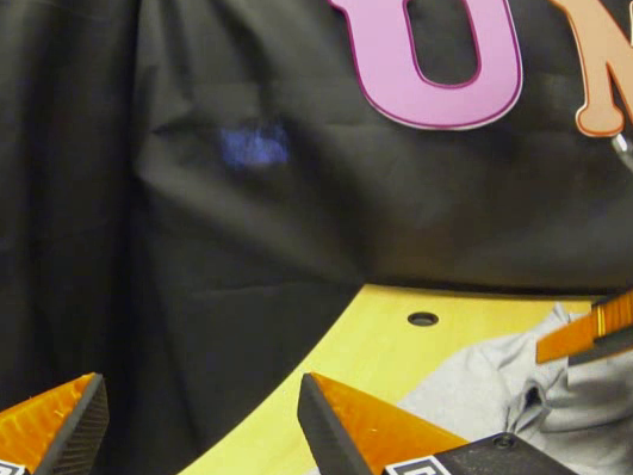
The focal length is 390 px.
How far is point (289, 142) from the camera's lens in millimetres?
659

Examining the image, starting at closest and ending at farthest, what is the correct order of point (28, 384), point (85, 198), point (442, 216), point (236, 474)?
point (236, 474) < point (28, 384) < point (85, 198) < point (442, 216)

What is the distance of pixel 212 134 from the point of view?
0.646 metres

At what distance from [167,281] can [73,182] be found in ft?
0.996

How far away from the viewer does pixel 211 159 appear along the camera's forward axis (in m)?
0.659

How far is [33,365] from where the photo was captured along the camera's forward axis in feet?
1.272

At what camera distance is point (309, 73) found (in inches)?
24.11

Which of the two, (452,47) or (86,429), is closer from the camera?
(86,429)

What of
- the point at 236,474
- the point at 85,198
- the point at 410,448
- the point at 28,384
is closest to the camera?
the point at 410,448

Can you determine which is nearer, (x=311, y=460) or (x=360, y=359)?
(x=311, y=460)

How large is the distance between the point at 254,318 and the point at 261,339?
5.6 cm

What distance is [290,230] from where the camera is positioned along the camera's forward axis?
70.9 centimetres

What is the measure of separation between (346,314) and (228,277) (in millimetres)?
236

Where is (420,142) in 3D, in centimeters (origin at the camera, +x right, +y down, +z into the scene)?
(18.1, -17.2, 60.8)

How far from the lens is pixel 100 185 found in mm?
516

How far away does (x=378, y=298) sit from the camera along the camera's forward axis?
28.12 inches

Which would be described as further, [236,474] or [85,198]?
[85,198]

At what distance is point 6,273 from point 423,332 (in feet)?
1.961

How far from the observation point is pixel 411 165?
24.60 inches

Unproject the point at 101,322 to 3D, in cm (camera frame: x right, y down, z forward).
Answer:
(-33.7, 16.5, 53.3)

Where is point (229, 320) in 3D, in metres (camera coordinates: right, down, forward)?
(-0.165, 0.188, 0.725)

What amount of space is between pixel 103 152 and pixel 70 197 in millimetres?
109

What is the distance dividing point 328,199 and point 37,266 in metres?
0.494
